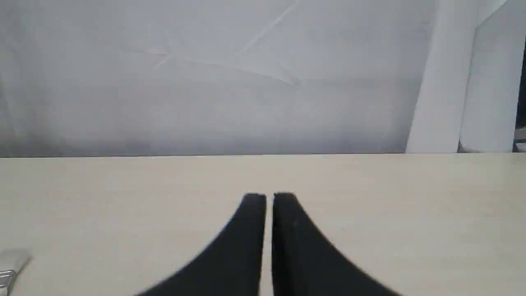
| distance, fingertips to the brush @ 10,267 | 42 cm |
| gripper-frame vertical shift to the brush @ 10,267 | down 22 cm |
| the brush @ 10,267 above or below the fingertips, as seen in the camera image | below |
